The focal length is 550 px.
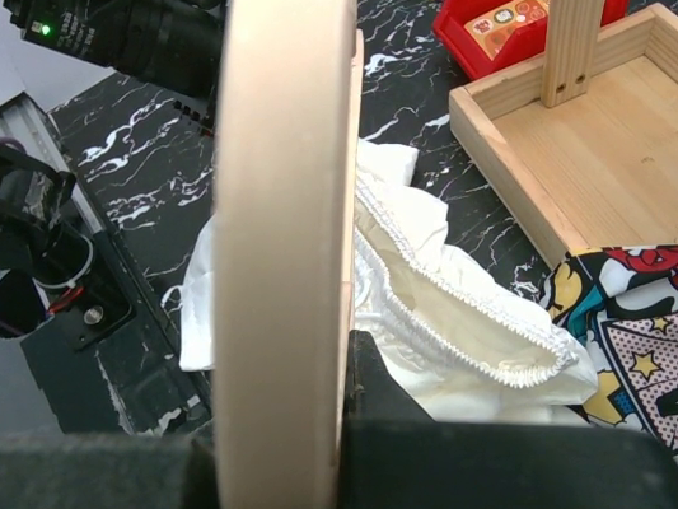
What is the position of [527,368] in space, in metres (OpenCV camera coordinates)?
(0.116, 0.070, 0.332)

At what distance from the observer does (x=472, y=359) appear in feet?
1.112

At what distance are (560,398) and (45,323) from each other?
0.488 m

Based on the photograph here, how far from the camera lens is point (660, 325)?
1.177 ft

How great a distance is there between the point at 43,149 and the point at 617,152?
66.1cm

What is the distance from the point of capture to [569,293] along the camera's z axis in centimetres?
41.2

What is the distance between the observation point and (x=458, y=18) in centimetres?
61.6

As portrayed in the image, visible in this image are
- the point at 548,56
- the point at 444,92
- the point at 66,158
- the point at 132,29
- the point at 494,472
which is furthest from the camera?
the point at 66,158

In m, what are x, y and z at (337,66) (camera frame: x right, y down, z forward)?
(0.000, -0.014, 0.043)

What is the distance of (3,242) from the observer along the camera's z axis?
1.576ft

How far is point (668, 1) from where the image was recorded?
61.8cm

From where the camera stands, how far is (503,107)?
1.830ft

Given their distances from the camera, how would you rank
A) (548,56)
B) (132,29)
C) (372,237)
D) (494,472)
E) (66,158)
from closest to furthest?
(494,472)
(132,29)
(372,237)
(548,56)
(66,158)

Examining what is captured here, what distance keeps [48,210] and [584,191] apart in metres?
0.483

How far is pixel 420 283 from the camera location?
1.222 ft

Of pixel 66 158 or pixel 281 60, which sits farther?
pixel 66 158

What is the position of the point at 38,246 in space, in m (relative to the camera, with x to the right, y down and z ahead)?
(-0.265, -0.007, 0.497)

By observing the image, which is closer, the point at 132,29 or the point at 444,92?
the point at 132,29

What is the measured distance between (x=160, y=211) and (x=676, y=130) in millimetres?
528

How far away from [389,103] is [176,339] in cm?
33.9

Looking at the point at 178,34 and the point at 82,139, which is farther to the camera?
the point at 82,139

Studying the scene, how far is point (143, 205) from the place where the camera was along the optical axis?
618 millimetres

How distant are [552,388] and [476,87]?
30.7cm
